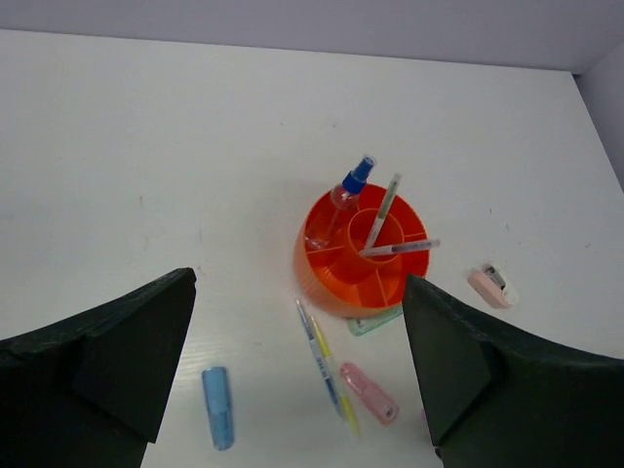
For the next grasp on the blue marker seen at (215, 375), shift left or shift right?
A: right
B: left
B
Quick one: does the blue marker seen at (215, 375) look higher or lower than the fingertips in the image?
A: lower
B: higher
A
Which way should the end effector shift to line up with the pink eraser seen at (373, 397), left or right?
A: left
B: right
B
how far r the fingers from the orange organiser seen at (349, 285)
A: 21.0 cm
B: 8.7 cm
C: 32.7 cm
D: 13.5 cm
C
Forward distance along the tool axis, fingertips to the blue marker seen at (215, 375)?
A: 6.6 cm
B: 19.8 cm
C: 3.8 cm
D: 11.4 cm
A
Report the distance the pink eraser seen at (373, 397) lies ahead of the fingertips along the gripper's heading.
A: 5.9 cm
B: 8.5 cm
A
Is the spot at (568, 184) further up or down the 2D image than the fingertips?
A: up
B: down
A
